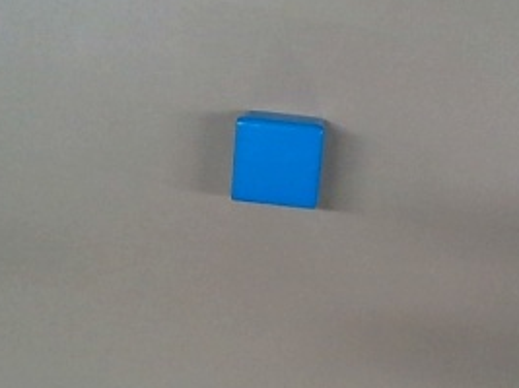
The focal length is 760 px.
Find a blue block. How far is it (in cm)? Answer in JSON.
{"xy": [278, 148], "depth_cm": 43.4}
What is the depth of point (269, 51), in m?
0.469
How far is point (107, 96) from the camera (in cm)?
47.4
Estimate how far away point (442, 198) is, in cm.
49.3
